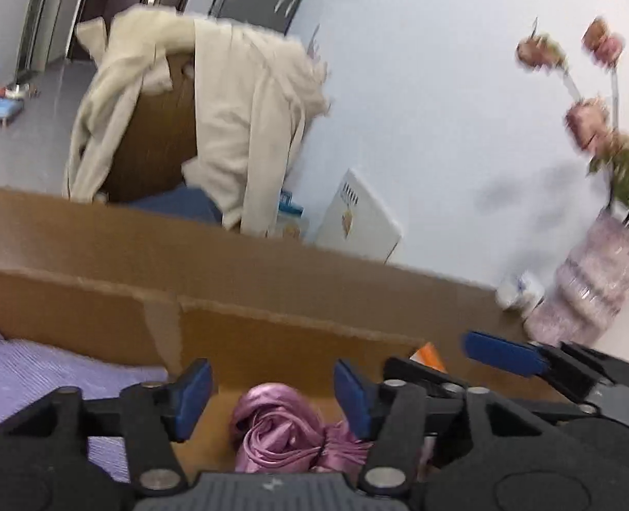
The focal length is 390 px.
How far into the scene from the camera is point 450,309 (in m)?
0.494

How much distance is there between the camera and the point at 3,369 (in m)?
0.145

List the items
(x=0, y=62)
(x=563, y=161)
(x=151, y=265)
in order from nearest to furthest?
(x=151, y=265) < (x=563, y=161) < (x=0, y=62)

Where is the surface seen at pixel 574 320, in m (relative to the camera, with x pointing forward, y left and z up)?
(0.497, -0.410, -0.095)

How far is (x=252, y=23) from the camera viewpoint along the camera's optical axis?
234.7cm

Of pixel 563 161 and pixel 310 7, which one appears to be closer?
pixel 563 161

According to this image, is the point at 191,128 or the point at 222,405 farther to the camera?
the point at 191,128

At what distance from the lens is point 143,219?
358mm

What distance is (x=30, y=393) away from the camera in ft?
0.454

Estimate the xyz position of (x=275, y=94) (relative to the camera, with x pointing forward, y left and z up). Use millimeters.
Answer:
(811, 81, 363)

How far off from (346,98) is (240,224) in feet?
2.972

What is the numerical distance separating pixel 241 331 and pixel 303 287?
16.7cm

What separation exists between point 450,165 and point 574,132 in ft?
1.817

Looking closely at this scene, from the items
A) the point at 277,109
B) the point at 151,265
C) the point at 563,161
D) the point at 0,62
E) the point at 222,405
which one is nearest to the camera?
the point at 222,405

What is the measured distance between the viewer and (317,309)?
0.368 meters

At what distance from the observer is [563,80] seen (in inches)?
25.20

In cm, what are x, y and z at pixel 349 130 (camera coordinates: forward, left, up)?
(145.1, -14.4, 48.9)

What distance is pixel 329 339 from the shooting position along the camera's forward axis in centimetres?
24.5

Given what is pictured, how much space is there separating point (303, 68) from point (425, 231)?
20.40 inches

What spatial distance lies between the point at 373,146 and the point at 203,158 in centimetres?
67.0

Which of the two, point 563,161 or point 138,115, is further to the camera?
point 138,115

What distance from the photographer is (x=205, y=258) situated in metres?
0.355

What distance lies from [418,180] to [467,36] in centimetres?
46.5
